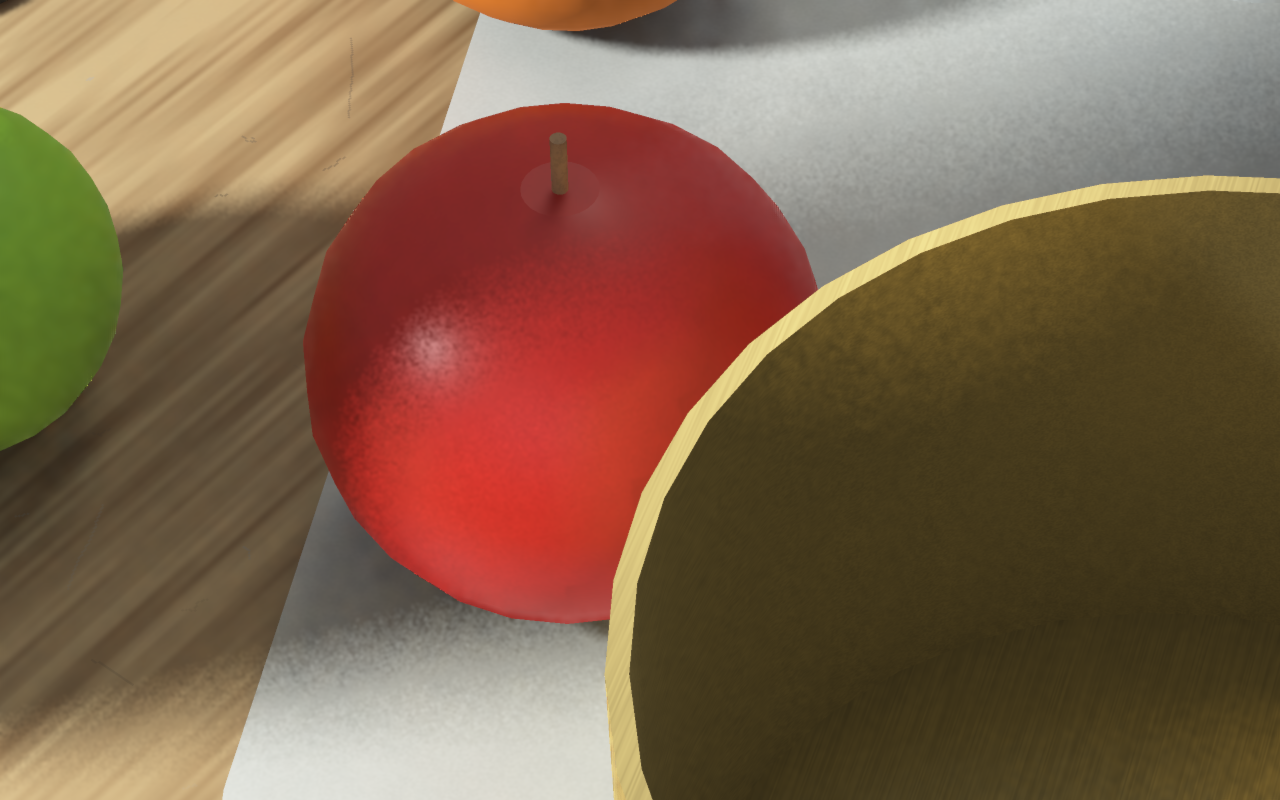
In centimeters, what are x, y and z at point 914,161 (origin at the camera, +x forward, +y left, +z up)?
(59.8, -5.0, 4.3)

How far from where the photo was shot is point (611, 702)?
399mm

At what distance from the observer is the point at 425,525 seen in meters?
0.489

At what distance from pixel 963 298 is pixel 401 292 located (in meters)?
0.084

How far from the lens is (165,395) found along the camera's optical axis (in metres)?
0.562

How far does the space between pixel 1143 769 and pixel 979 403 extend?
0.067m

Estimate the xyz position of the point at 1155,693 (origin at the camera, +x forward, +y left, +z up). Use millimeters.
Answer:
(512, -80, -46)

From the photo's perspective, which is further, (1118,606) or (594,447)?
(1118,606)

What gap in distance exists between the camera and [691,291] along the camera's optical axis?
1.578 feet

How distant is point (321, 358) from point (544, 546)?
46 millimetres

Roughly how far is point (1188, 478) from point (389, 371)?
12.2 centimetres

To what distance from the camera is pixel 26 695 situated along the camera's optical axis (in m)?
0.520

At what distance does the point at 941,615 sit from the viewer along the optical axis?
20.09 inches

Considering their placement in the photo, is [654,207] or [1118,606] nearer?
[654,207]

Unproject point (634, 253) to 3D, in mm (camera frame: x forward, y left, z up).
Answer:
(480, 1, 21)

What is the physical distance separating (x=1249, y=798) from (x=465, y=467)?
0.425ft

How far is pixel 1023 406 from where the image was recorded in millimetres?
482

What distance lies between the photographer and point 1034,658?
517 millimetres

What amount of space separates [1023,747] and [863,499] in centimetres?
5.4

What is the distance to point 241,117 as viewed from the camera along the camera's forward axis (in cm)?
60.9
